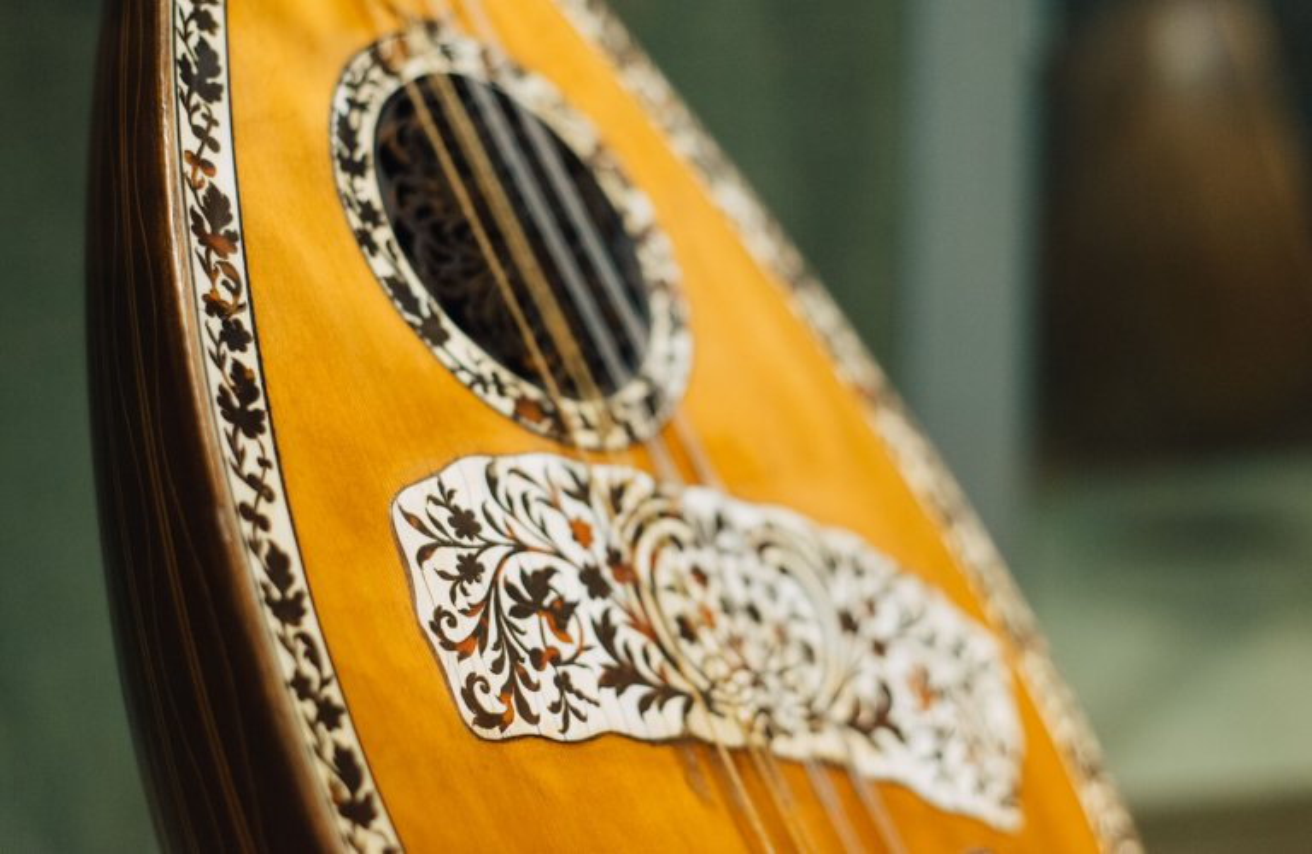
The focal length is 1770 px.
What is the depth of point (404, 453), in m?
0.261
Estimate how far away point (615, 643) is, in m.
0.270
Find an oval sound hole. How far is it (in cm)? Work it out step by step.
Pixel: (467, 260)
Endpoints: (392, 96), (631, 376)
Span in the image = √((631 - 392)² + (376 - 96)²) = 368 px
Actual span ≈ 6.2 cm
Depth = focal length × actual span / span in the image = 1770 × 6.2 / 368 = 29.8 cm
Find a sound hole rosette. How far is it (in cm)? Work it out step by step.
Pixel: (434, 318)
Endpoints: (363, 52), (653, 434)
Span in the image = √((653 - 363)² + (434 - 52)²) = 480 px
Actual span ≈ 8.0 cm
Depth = focal length × actual span / span in the image = 1770 × 8.0 / 480 = 29.5 cm
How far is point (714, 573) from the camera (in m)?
0.295
